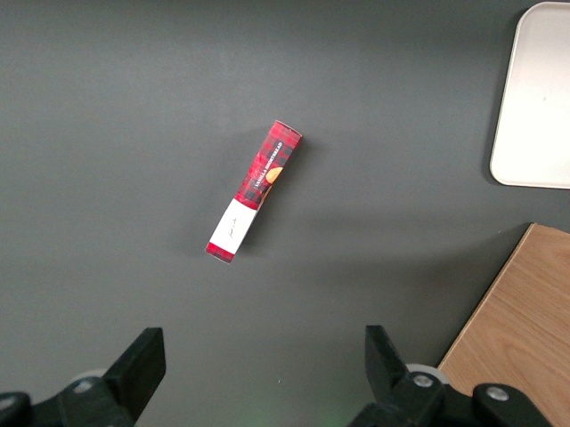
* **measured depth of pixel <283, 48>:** 49 cm
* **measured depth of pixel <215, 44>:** 49 cm
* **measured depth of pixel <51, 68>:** 50 cm
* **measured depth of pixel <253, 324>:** 61 cm
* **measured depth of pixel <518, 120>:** 52 cm
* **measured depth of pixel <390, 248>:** 58 cm
